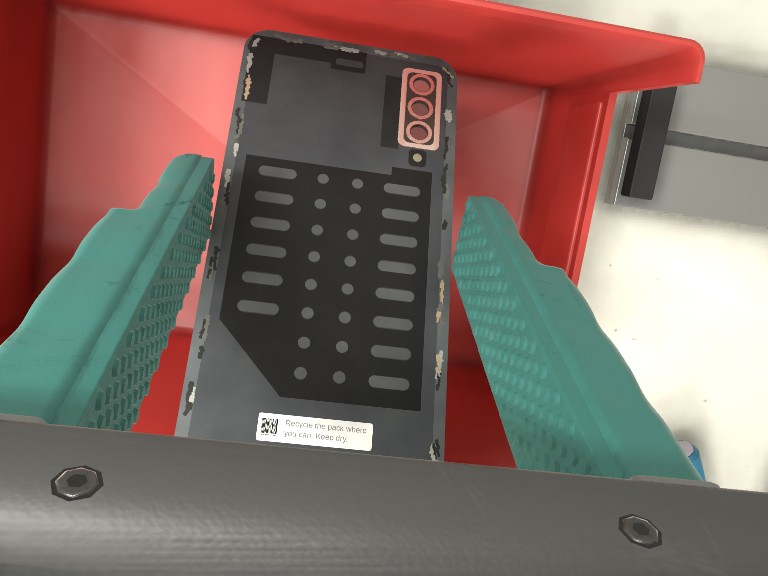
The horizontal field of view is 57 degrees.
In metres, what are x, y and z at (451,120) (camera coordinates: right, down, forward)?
(0.022, -0.056, 0.235)

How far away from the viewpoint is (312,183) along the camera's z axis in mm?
218

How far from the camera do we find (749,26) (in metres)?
0.340

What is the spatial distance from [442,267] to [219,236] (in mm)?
67

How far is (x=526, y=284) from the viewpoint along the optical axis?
155 mm

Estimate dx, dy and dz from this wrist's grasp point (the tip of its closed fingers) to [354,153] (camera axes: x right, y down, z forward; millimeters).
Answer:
(4, -21, 18)

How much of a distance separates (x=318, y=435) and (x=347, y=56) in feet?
0.416

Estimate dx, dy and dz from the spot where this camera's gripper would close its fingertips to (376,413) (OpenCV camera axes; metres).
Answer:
(0.011, 0.056, -0.011)

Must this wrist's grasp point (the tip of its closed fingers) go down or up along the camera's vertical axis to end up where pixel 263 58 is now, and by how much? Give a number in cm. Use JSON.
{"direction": "up", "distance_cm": 5.4}

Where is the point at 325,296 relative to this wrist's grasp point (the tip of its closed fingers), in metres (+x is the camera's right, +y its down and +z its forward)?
(-0.004, 0.024, -0.001)

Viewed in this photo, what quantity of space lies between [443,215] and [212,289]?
7.4cm

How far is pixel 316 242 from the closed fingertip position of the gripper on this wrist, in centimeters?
1.1

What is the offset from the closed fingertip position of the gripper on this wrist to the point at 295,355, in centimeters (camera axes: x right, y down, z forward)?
(-1.1, 4.0, -0.9)

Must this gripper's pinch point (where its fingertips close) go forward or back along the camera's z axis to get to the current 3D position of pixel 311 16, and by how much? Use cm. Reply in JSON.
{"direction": "forward", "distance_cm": 4.4}

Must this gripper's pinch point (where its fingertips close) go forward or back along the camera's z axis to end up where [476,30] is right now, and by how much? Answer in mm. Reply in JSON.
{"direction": "forward", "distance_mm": 26}

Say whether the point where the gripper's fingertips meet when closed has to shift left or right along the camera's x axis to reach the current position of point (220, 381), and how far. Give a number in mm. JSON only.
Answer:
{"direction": "left", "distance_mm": 31}

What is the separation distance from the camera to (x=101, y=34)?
0.305 metres

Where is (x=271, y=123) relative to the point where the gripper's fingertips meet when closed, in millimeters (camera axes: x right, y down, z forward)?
(-22, -31, 17)

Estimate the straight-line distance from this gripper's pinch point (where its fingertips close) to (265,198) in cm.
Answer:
2.4

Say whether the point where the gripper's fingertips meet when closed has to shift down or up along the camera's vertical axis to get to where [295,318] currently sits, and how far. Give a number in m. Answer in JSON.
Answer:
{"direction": "down", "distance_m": 0.030}
